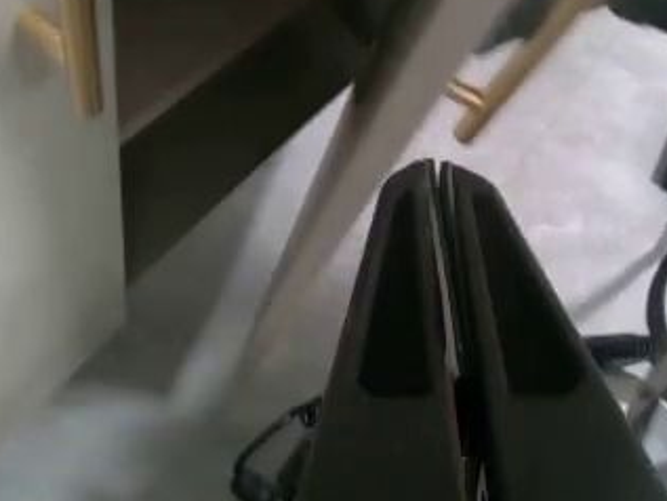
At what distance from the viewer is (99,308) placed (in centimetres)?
59.9

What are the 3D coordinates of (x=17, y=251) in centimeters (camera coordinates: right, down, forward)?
(-16.1, 0.0, 36.4)

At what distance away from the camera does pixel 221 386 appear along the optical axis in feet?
2.634

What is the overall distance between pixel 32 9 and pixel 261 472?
0.457m

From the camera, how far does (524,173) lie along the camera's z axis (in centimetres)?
102.2

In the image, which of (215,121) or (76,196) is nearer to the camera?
(76,196)

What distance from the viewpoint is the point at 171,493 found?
749mm

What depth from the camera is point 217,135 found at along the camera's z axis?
761 millimetres

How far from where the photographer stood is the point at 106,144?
14.55 inches

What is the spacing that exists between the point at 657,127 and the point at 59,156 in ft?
3.478

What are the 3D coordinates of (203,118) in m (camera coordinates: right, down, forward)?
(-0.143, -0.146, 0.765)

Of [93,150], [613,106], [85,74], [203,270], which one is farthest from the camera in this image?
[613,106]

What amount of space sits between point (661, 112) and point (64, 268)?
104.5 centimetres

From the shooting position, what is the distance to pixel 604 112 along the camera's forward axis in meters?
1.111

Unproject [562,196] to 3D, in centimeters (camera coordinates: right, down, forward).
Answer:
(34.9, -8.2, 101.9)

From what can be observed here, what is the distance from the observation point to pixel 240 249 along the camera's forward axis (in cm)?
87.2

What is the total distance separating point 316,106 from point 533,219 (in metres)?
0.383

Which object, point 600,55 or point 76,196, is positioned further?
point 600,55

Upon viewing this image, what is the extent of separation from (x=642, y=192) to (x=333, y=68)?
55.8 cm

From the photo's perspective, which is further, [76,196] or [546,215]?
[546,215]

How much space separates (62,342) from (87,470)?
0.748 ft

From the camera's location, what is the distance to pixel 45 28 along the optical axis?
0.753 feet

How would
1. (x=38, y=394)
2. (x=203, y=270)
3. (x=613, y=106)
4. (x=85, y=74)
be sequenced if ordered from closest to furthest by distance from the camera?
1. (x=85, y=74)
2. (x=38, y=394)
3. (x=203, y=270)
4. (x=613, y=106)
